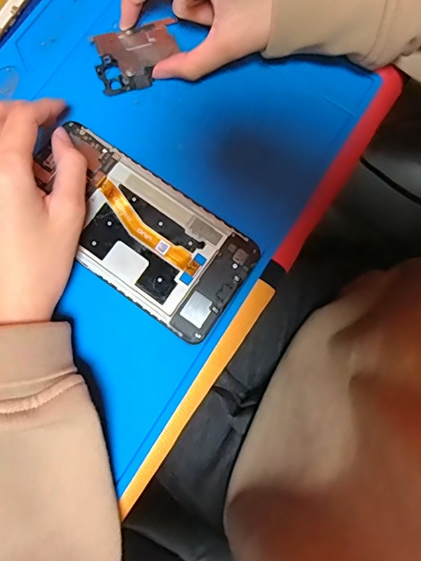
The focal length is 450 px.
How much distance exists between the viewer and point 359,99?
0.961 feet

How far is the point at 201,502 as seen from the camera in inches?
19.89

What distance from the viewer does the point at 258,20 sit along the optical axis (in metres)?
0.245

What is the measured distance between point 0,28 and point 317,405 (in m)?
0.398

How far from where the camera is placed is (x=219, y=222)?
27.6 cm

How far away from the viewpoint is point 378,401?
378 mm

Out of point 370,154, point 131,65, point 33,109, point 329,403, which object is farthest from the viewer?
point 370,154

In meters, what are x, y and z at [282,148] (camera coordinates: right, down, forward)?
(0.046, -0.087, 0.289)

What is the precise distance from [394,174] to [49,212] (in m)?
0.441

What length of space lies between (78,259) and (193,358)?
90mm

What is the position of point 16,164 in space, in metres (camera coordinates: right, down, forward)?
(-0.096, -0.058, 0.210)

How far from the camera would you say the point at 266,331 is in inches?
18.88

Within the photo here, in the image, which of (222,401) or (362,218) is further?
(362,218)

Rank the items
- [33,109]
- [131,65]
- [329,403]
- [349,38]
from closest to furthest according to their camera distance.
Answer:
[33,109] < [349,38] < [131,65] < [329,403]

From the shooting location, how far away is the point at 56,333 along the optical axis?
0.234 metres

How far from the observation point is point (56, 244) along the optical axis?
0.749 ft

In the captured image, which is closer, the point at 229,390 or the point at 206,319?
the point at 206,319

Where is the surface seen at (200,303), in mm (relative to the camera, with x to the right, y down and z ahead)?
(-7, 12, 267)

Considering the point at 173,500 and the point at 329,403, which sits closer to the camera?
the point at 329,403

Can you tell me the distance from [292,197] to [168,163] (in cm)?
8.2

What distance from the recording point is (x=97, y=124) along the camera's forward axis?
0.914ft

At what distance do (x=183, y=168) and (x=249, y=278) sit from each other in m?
0.080

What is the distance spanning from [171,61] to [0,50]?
0.121m
